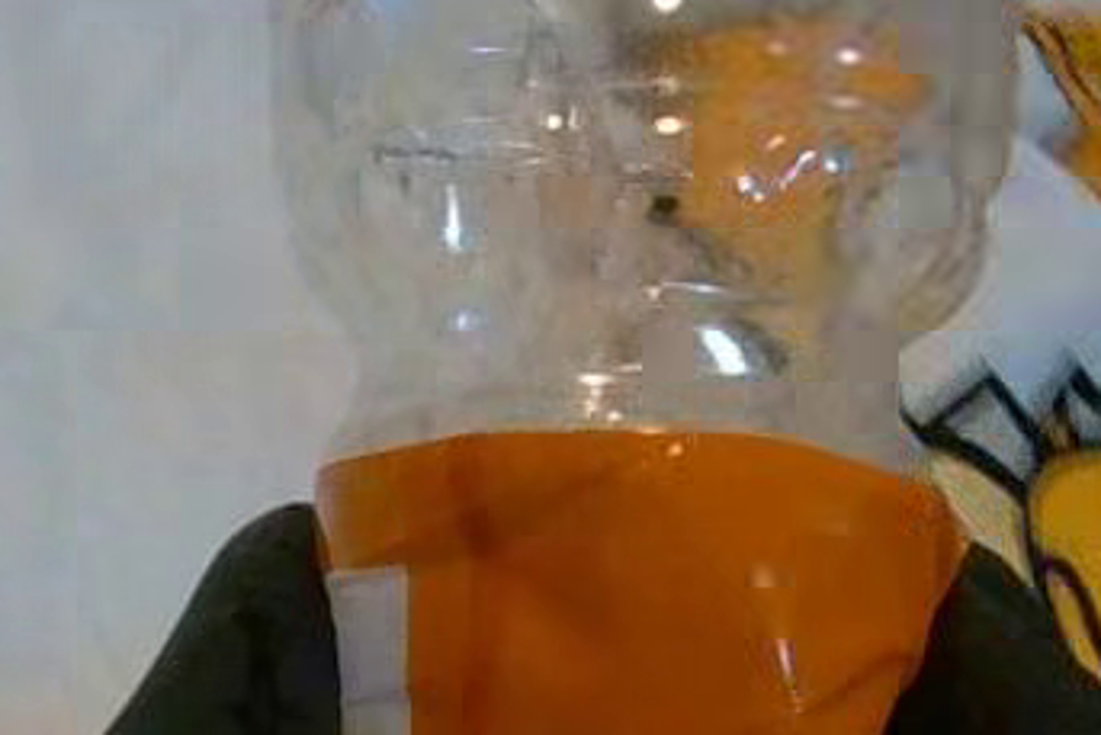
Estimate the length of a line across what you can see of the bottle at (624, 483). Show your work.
True size: about 3.5 cm
Edge pixels: (322, 483), (922, 483)
Size in the image = 922 - 322 = 600 px
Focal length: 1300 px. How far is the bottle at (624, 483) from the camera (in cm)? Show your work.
Distance from the camera = focal length * true size / size in the image = 1300 * 3.5 / 600 = 7.6 cm
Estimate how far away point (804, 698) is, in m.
0.064
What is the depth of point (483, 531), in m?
0.068
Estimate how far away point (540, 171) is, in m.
0.082
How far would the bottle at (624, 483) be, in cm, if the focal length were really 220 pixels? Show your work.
Distance from the camera = focal length * true size / size in the image = 220 * 3.5 / 600 = 1.3 cm
